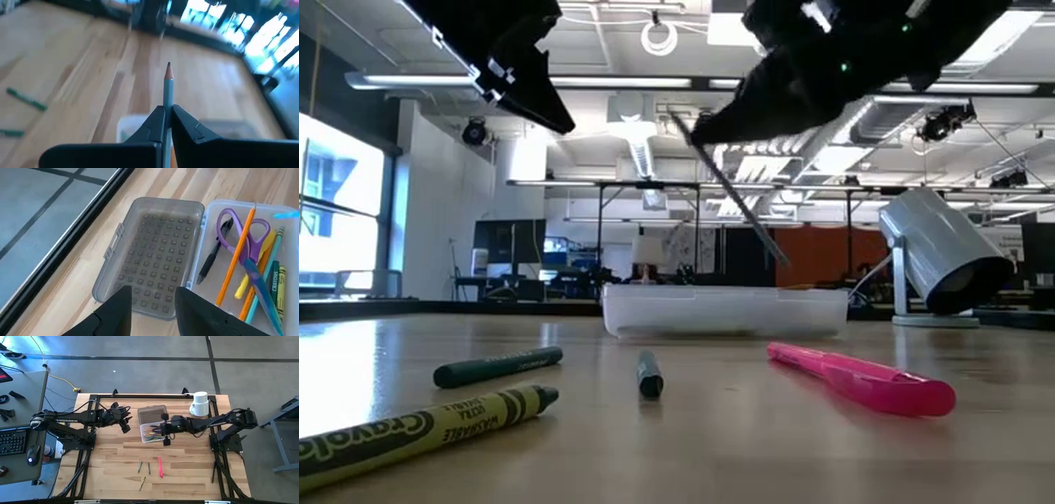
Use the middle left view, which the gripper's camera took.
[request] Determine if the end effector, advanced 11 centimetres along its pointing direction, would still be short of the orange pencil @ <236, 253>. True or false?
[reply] True
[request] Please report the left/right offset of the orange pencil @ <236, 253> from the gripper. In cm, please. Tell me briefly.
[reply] Best guess: 13 centimetres right.
